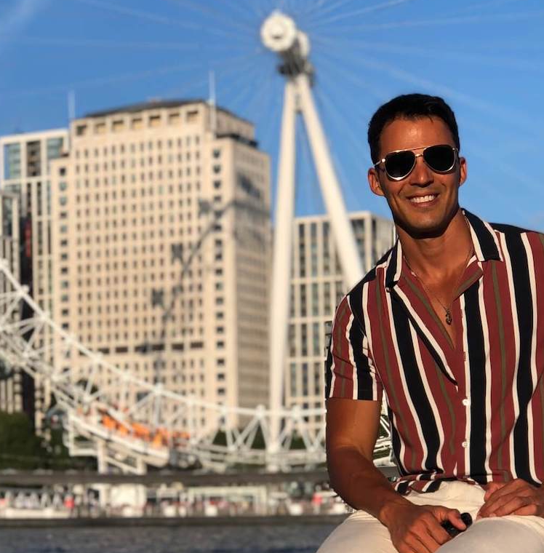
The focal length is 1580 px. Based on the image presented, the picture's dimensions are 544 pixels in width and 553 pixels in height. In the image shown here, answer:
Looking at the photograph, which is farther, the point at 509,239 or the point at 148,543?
the point at 148,543

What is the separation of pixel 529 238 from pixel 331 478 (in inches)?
36.2

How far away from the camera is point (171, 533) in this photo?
229 ft

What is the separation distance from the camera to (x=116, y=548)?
5148 cm

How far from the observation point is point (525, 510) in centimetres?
423

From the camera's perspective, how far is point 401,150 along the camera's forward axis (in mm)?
4584

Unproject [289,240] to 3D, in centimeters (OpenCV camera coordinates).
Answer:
(64, -135, 5928)

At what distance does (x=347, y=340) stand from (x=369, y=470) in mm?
393

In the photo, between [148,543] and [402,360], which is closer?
[402,360]

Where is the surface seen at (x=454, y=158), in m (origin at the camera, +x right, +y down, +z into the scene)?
(0.53, -0.34, 4.59)

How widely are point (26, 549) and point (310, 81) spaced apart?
69.2 feet

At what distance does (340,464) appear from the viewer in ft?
15.3

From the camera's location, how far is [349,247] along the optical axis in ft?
202

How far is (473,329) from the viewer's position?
14.7 feet

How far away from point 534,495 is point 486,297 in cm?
59

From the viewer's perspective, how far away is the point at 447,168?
4.56m

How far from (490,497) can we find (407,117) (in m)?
1.12

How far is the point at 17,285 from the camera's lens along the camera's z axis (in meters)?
69.4

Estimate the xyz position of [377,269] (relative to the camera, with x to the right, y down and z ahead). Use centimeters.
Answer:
(31, -2, 474)

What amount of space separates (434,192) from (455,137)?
0.20 metres

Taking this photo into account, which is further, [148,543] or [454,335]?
[148,543]
